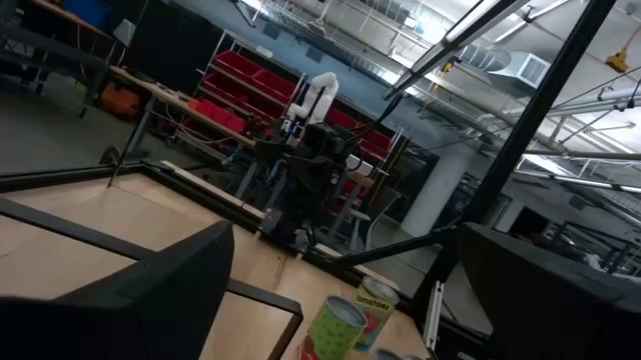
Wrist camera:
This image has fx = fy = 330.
**Question:** Where does the can @ <377, 298> sit laterally compared with the fingertips? Measure in meters.
**Answer:** 0.073 m right

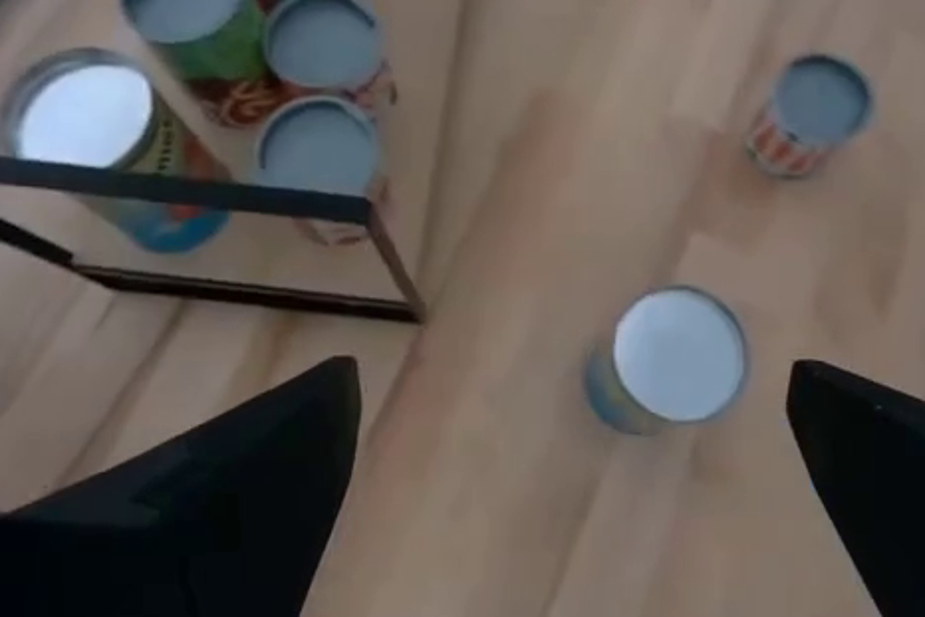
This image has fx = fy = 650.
**Question:** Where does the green can @ <191, 8> sit laterally compared with the fingertips? Measure in meters.
**Answer:** 0.182 m left

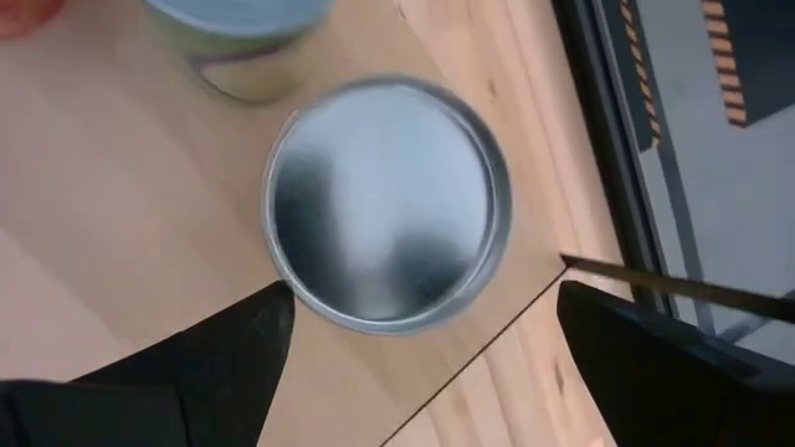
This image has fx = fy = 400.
**Question:** Where does the green can @ <236, 37> sit laterally compared with the fingertips? Measure in meters.
**Answer:** 0.055 m left

